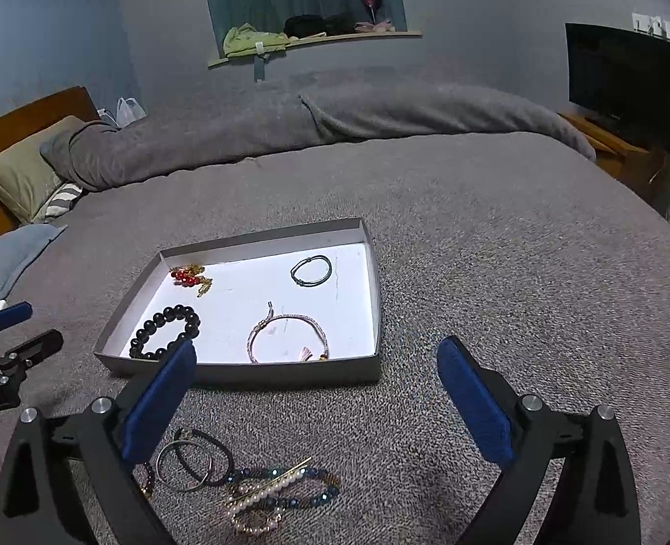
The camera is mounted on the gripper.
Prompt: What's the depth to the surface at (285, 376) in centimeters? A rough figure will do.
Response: 22 cm from the camera.

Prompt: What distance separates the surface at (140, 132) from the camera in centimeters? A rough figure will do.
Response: Its depth is about 94 cm.

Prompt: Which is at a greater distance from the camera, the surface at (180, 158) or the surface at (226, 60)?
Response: The surface at (226, 60).

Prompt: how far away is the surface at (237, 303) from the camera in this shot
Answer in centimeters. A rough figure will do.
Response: The depth is 32 cm.

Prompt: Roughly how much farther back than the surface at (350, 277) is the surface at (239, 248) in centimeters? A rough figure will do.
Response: Roughly 5 cm.

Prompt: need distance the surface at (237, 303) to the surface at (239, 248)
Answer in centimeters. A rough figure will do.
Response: My estimate is 9 cm.

